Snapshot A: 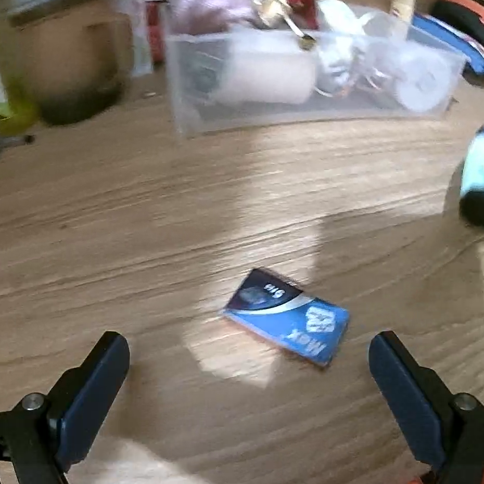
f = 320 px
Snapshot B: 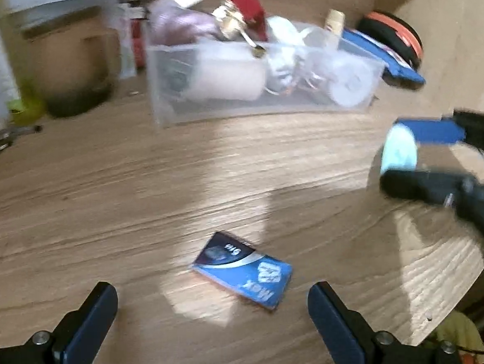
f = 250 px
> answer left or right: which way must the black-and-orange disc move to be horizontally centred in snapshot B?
left
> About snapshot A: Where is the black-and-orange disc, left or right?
right
